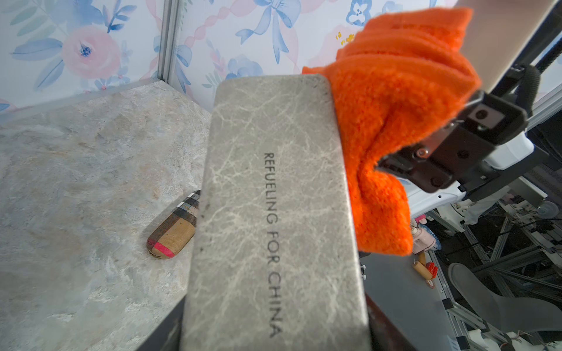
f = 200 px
Question: Tell me the distance between the camera and pixel [66, 106]. Measure in centimeters.
Answer: 45.6

Question: Tell me the distance between the camera and pixel [114, 62]. Measure in centimeters.
Answer: 55.4

Question: Tell me the distance between the camera and the plaid eyeglass case at [174, 230]. Measure in centimeters.
Answer: 36.5

Question: Tell me the distance between the camera and pixel [332, 219]. Measure in centimeters.
Answer: 8.5

Question: Tell me the distance between the camera and pixel [273, 36]. Measure in centimeters.
Answer: 60.5

